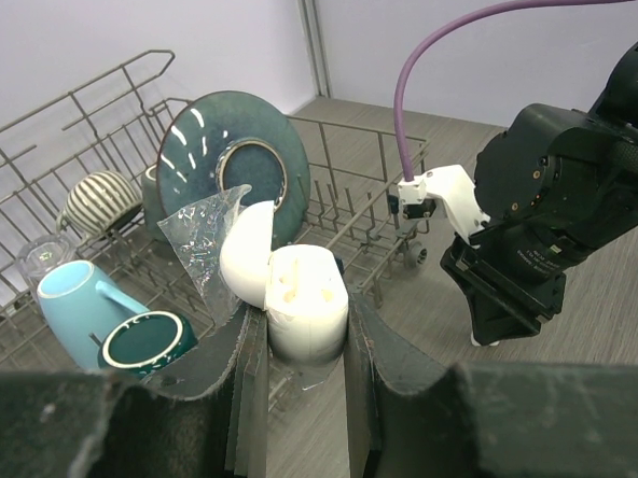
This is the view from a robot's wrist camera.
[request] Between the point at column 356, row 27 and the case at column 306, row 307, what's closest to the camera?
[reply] The case at column 306, row 307
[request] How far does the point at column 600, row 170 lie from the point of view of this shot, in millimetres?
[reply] 251 millimetres
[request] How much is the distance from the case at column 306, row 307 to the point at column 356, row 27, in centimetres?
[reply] 87 centimetres
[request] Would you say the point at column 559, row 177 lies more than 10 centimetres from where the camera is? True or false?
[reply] True
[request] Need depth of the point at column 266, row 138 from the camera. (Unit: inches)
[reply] 20 inches
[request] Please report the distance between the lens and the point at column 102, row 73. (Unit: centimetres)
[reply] 63 centimetres
